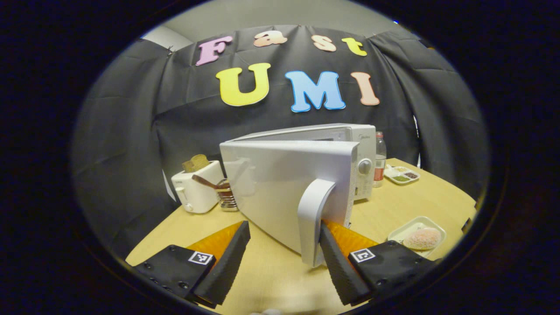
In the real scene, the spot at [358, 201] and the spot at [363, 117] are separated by 693 millimeters, point to point.
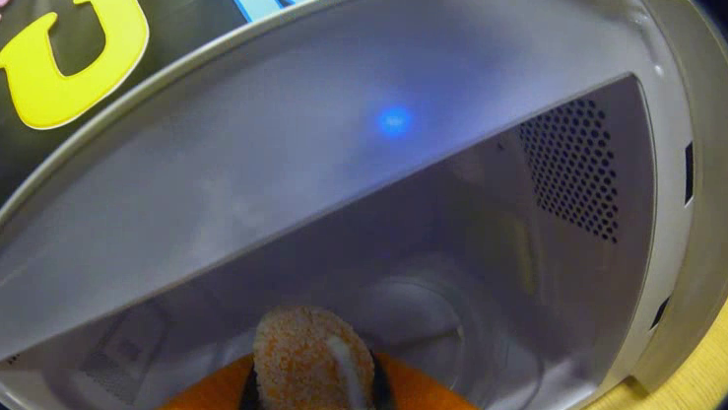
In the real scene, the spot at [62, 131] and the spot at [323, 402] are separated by 544 millimeters, point to point.
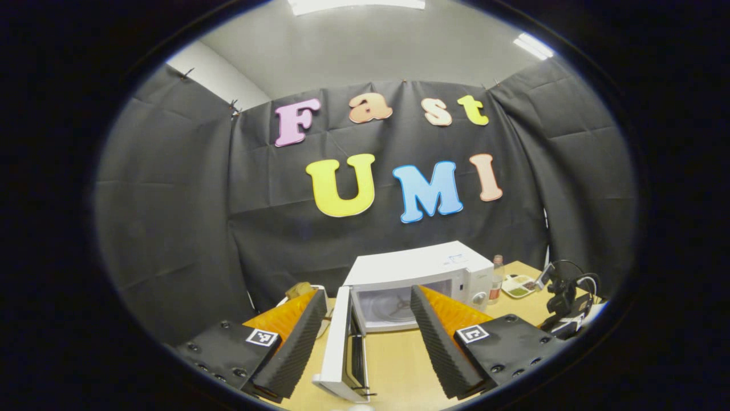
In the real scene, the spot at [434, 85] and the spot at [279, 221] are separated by 1503 millimeters, point to point.
